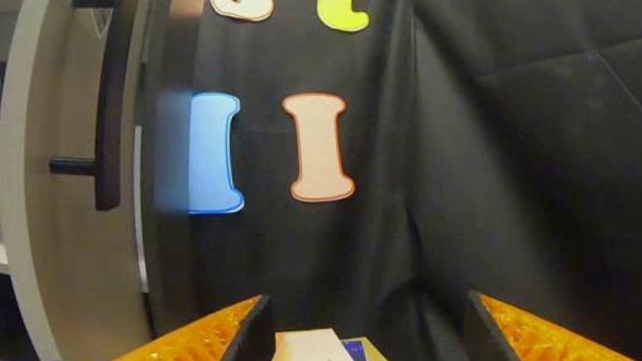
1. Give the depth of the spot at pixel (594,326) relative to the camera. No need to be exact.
Roughly 23 inches from the viewpoint.
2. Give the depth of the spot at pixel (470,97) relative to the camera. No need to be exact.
Roughly 36 inches from the viewpoint.
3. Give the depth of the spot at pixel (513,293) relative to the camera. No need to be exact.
Roughly 30 inches from the viewpoint.
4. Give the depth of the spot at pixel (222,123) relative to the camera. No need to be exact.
Roughly 34 inches from the viewpoint.
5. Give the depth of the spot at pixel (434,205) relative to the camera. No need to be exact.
Roughly 39 inches from the viewpoint.
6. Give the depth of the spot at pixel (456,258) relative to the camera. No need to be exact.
Roughly 36 inches from the viewpoint.
